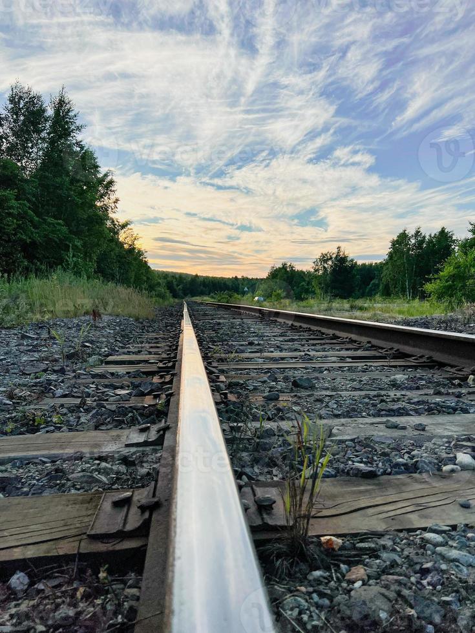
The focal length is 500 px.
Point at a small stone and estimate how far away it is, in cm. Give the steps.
Position in the image: (88, 478)
Endpoints: (68, 477), (107, 480)
Size in the image = sqrt((107 - 68)^2 + (480 - 477)^2) = 39 px
True size: about 7.3 cm
Depth = focal length * true size / size in the image = 500 * 7.3 / 39 = 93.6 cm
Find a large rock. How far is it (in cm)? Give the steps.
Position in the image: (369, 605)
Endpoints: (342, 610), (395, 601)
Size in the image = sqrt((395 - 342)^2 + (610 - 601)^2) = 54 px
True size: about 8.7 cm
Depth = focal length * true size / size in the image = 500 * 8.7 / 54 = 80.6 cm
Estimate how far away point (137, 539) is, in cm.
84.0
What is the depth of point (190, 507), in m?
0.81
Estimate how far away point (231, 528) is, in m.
0.80
